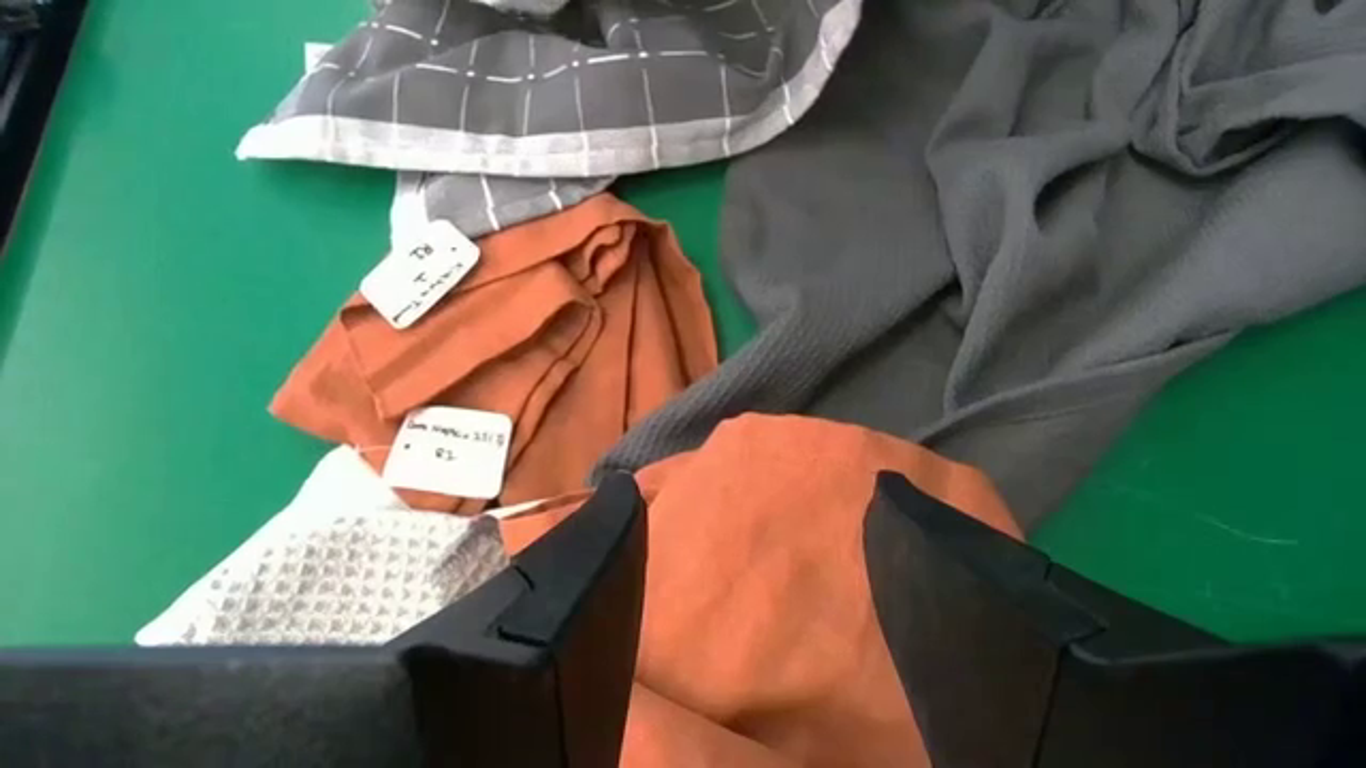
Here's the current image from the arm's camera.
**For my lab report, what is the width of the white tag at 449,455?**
Best guess: 0.048 m.

